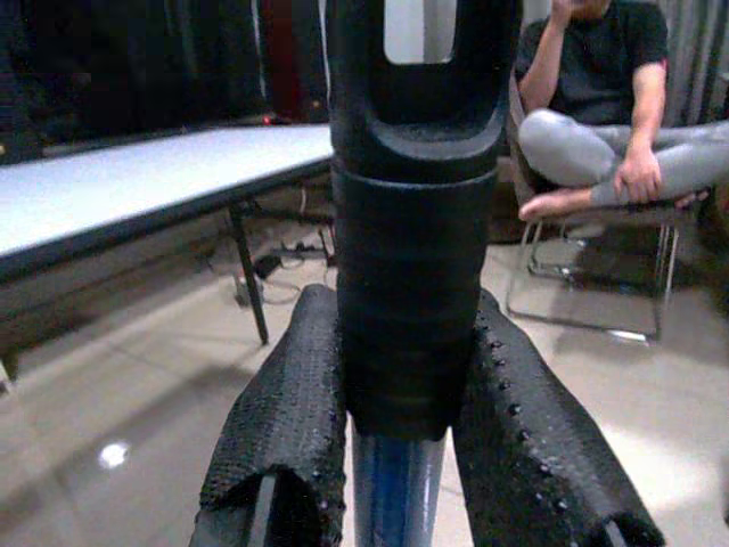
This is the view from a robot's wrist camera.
[request] If you stretched a string from the surface at column 443, row 390 straight to the surface at column 480, row 384, how long would it be? Report lengths in centimeters. Leave out the unit.
[reply] 0.8
[request] Farther one, the surface at column 570, row 399 or the surface at column 691, row 193?
[reply] surface at column 691, row 193
[request] Given the surface at column 650, row 89 and the surface at column 443, row 390, return the one farther from the camera.
[reply] surface at column 650, row 89
[request] Find the distance between the surface at column 416, row 295 and the camera. Report lengths in centimeters. Leave out the unit.
[reply] 6.8
[request] From the viewpoint of this shot, is the surface at column 480, row 384 under 5 cm away?
[reply] no
[request] What distance is the surface at column 422, row 114 from the camera at? Report lengths in centimeters. Leave out the unit.
[reply] 6.4
[request] Estimate, in the real 3D scene, the distance from the surface at column 691, row 193 to the surface at column 650, row 89. Report lengths in centimeters. Leave out the unit.
[reply] 30.9
